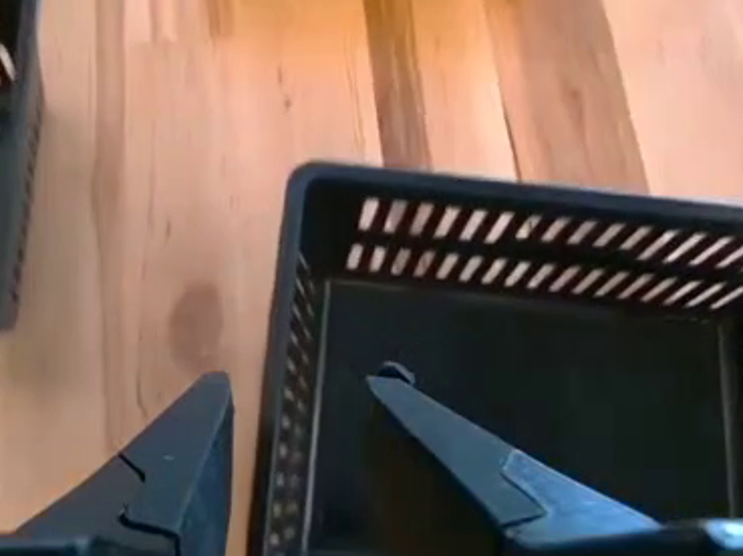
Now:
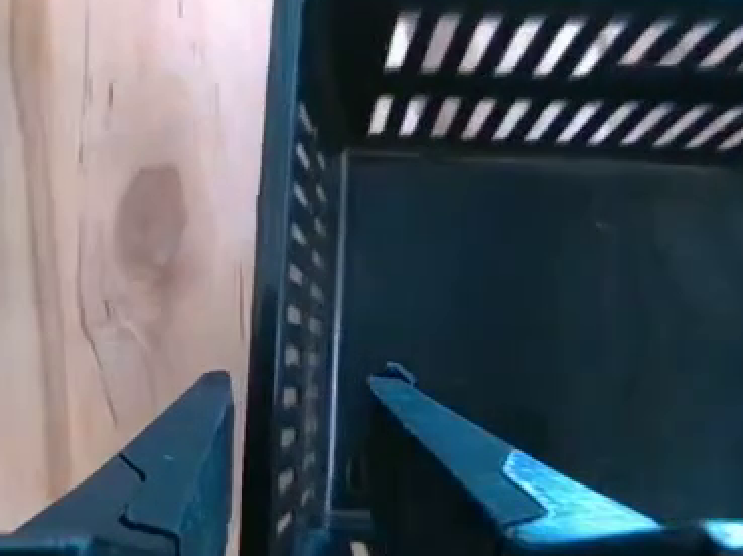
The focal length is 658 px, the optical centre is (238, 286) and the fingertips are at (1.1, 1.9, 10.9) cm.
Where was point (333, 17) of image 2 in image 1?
[325, 196]
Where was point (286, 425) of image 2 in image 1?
[280, 470]
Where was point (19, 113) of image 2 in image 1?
[97, 239]
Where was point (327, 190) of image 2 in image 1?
[314, 307]
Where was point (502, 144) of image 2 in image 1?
[444, 282]
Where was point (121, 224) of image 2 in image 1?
[173, 326]
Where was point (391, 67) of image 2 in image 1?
[363, 227]
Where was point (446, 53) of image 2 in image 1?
[400, 222]
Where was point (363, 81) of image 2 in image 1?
[343, 236]
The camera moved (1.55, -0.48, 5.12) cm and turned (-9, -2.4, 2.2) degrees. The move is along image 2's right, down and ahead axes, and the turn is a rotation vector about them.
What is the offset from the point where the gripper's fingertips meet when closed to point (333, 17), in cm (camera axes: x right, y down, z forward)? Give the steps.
Match in image 1: (325, 196)
Lens distortion: small
Without the rotation = (325, 196) rotated by (9, 2.4, -2.2) degrees = (351, 83)
Shift in y = 83 − 17 = 66 px
Pixels from centre = 83 − 286 = -203 px
Depth = (focal length × move down − pixels from centre × move ahead) ÷ shift = (658 × (-0.48) − (-203) × 5.12) ÷ 66 = (-315.84 − (-1039.36)) ÷ 66 = 723.52 ÷ 66 = 11.0 cm
Right of the camera = (x − centre x) × depth ÷ focal length = (333 − 238) × 11.0 ÷ 658 = 1.6 cm
Down from the camera = (y − centre y) × depth ÷ focal length = (17 − 286) × 11.0 ÷ 658 = -4.5 cm
From the fingertips = (right, down, depth) − fingertips = (1.6, -4.5, 11.0) − (1.1, 1.9, 10.9) = (0.5, -6.4, 0.1) cm
Between the fingers? no
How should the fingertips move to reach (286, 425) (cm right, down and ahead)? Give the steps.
Match in image 1: (280, 470)
Lens distortion: small
Without the rotation = (280, 470) rotated by (9, 2.4, -2.2) degrees = (311, 361)
Shift in y = 361 − 425 = -64 px
Pixels from centre = 361 − 286 = 75 px
Depth = (focal length × move down − pixels from centre × move ahead) ÷ shift = (658 × (-0.48) − 75 × 5.12) ÷ (-64) = (-315.84 − 384) ÷ (-64) = -699.84 ÷ (-64) = 10.9 cm
Right of the camera = (x − centre x) × depth ÷ focal length = (286 − 238) × 10.9 ÷ 658 = 0.8 cm
Down from the camera = (y − centre y) × depth ÷ focal length = (425 − 286) × 10.9 ÷ 658 = 2.3 cm
From the fingertips = (right, down, depth) − fingertips = (0.8, 2.3, 10.9) − (1.1, 1.9, 10.9) = (-0.3, 0.4, 0.0) cm
Between the fingers? yes
